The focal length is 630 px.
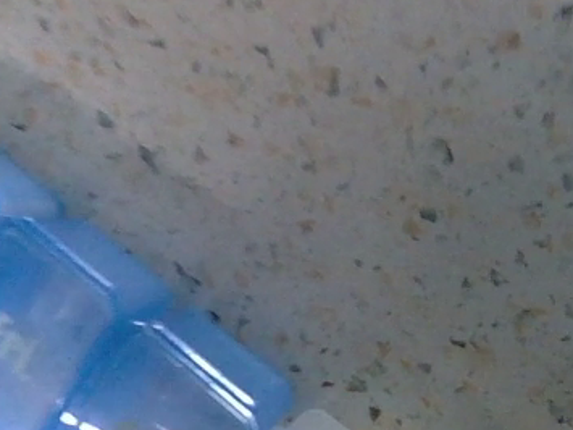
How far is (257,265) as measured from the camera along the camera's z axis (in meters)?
0.11

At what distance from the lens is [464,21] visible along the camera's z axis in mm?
105

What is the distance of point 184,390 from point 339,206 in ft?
0.13

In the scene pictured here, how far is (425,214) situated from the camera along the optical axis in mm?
106

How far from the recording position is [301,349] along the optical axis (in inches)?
4.40

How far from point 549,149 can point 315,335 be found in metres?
0.05

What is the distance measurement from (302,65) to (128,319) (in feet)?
0.17

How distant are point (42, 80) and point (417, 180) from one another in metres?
0.08

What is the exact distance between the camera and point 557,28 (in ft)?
0.33

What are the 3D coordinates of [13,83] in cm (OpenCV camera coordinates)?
(-5.6, -2.7, 12.9)

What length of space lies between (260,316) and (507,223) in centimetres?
4.5

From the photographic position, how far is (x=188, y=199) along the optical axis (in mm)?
118

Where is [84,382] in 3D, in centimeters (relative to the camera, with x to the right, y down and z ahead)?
(-3.2, 2.7, 9.8)

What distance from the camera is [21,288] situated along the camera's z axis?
0.10 metres

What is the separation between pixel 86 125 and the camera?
124 millimetres

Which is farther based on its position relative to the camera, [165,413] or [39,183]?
[39,183]

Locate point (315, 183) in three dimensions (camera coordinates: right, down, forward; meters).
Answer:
(0.005, -0.005, 0.112)

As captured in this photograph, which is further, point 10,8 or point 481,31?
point 10,8

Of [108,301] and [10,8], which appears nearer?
[108,301]

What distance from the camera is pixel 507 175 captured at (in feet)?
0.34
